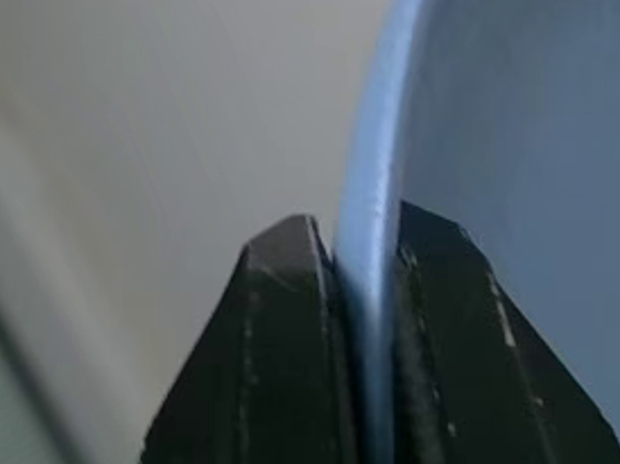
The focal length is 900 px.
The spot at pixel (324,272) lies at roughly 7.7 cm from the camera.
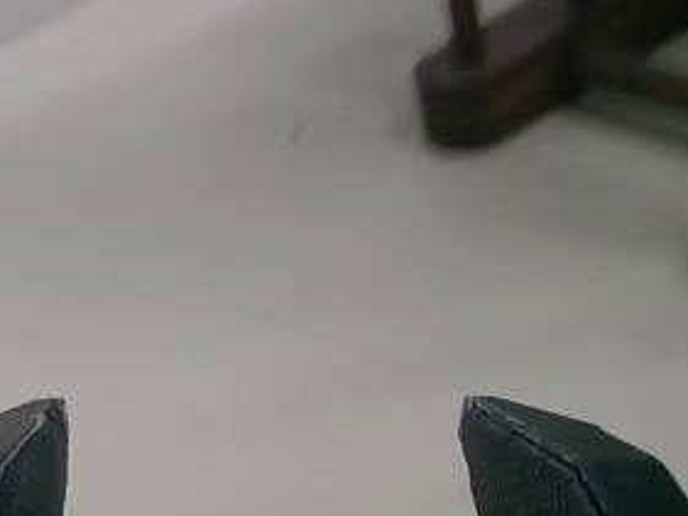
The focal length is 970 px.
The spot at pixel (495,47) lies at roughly 23.9 cm from the camera.
